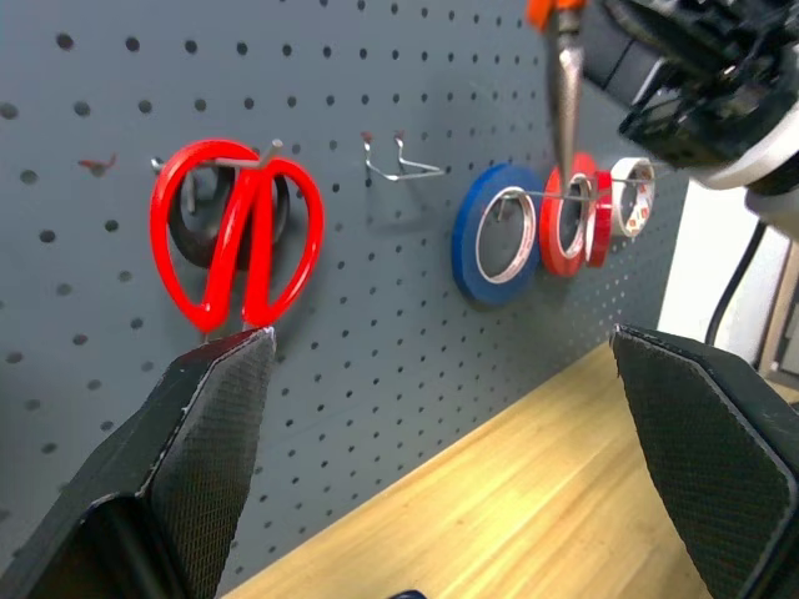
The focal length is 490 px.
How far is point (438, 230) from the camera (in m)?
0.359
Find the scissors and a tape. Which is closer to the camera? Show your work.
Scissors: at (251, 196), depth ≈ 21.5 cm
Tape: at (501, 181), depth ≈ 37.9 cm
Comparison: 21.5 < 37.9
Closer: scissors
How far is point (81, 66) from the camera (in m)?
0.194
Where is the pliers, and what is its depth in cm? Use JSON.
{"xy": [562, 25], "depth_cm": 18.2}
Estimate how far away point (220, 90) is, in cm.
23.0
